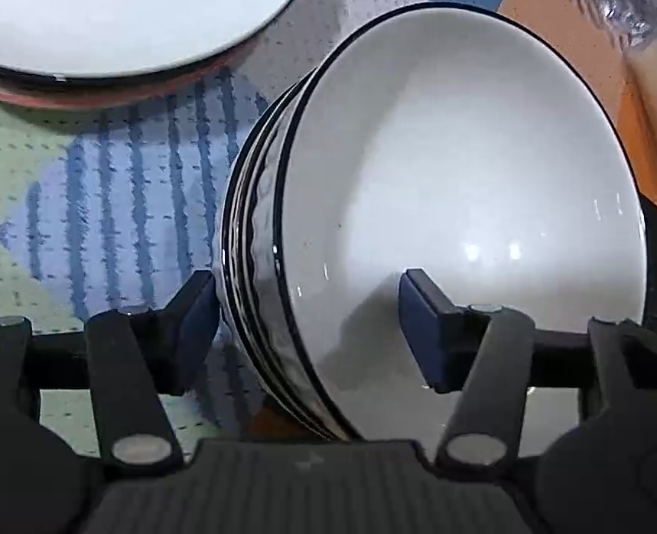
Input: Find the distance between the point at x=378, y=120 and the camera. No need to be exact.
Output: approx. 0.17 m
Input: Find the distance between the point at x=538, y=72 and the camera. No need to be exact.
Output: approx. 0.17 m
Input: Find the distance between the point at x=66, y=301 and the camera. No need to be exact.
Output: approx. 0.20 m
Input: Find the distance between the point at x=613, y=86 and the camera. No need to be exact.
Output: approx. 0.37 m
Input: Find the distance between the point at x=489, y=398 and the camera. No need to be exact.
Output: approx. 0.08 m
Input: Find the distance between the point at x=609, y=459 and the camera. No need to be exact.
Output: approx. 0.06 m
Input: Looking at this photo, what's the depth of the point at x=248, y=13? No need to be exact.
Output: approx. 0.21 m
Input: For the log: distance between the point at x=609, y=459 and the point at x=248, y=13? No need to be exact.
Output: approx. 0.20 m
